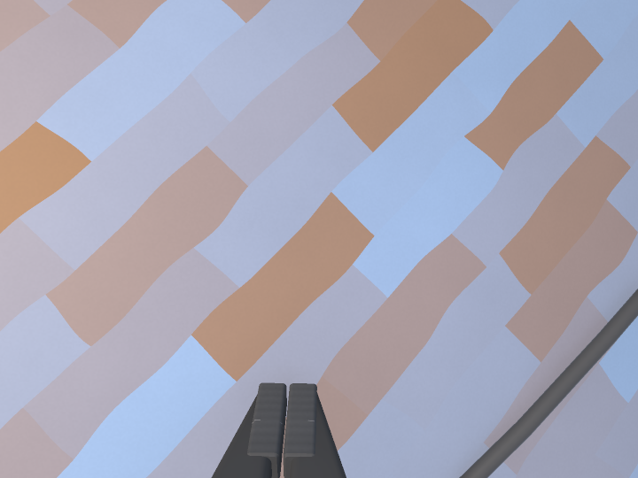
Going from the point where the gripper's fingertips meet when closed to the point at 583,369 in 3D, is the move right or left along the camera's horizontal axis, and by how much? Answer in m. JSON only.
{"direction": "right", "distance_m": 0.091}

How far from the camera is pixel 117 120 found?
0.359 ft

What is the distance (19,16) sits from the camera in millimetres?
106

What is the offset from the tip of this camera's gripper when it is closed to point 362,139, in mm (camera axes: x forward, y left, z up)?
(12, -21, 71)

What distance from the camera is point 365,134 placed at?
0.123 meters

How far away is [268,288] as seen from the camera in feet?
0.379

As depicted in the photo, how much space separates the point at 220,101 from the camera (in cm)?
11.5

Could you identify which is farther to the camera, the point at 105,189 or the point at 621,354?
the point at 621,354

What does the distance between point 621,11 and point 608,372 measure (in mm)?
124

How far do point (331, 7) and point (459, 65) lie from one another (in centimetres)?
4.3

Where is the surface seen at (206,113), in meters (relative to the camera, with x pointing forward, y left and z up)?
(0.114, 0.031, 0.035)

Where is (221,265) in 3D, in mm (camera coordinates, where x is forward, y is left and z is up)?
(113, 27, -7)

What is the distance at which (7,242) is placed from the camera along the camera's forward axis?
0.339ft

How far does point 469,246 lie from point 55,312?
0.117 m

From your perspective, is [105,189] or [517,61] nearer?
[105,189]

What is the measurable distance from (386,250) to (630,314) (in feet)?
0.275

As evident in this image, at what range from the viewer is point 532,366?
0.131 meters

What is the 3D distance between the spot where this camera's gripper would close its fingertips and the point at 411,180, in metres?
0.071

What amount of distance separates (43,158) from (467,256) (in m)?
0.121

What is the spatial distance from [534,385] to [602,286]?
0.041 metres

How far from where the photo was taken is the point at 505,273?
130mm

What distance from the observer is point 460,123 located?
129 mm

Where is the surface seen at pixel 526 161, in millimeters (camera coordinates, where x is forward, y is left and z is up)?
(133, -67, 25)
